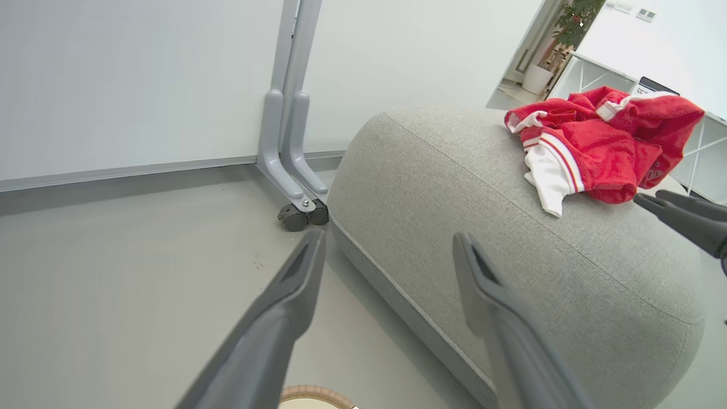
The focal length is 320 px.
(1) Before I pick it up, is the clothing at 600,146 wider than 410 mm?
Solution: no
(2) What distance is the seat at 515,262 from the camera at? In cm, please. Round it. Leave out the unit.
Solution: 38
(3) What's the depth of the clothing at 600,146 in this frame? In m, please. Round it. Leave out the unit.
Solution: 0.40
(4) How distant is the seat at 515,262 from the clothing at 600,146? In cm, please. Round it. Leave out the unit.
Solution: 18
